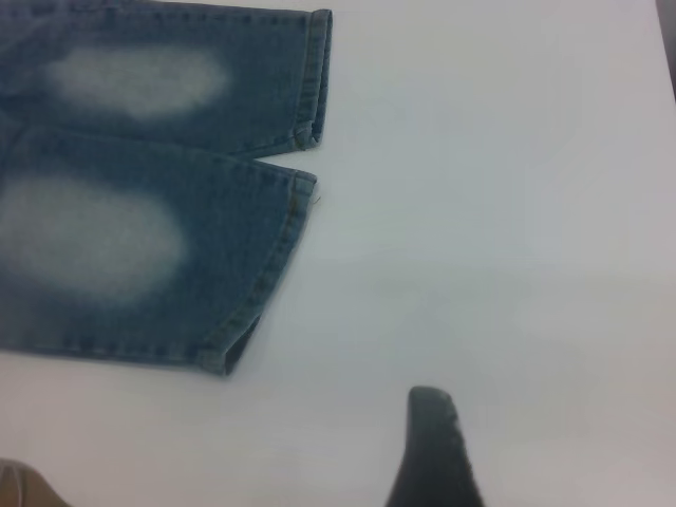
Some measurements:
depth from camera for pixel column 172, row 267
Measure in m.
0.477m
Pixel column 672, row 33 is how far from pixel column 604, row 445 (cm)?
40.8cm
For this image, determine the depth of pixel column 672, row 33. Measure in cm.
59.4cm
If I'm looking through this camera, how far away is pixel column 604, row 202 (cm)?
48.2cm
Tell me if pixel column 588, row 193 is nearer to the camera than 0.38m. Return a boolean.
false
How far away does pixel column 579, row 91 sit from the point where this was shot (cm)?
54.4cm
